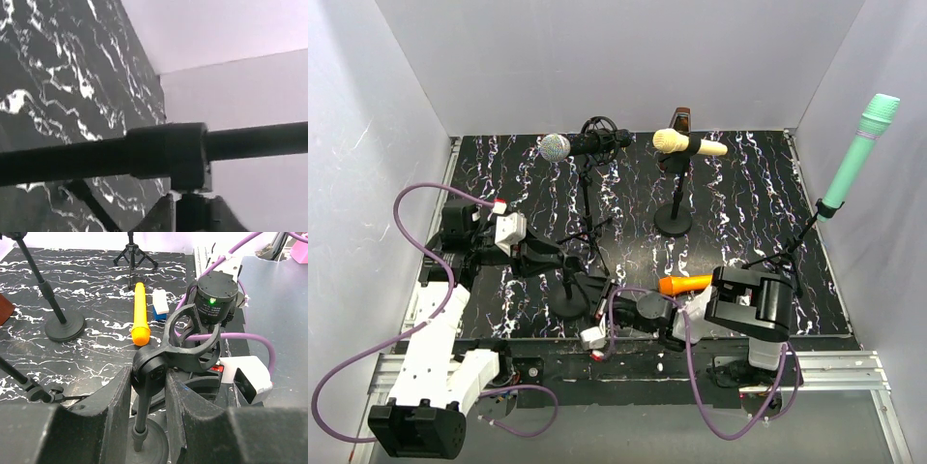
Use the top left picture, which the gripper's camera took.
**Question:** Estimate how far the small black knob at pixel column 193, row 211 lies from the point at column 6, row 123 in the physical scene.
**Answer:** 187 mm

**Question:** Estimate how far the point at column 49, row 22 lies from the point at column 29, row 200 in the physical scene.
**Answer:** 175 mm

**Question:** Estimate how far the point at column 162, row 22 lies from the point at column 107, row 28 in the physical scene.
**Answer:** 246 mm

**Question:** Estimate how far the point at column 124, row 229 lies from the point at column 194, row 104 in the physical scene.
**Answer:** 454 mm

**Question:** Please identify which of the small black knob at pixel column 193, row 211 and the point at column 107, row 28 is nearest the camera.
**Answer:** the small black knob at pixel column 193, row 211

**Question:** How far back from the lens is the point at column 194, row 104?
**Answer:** 865 mm

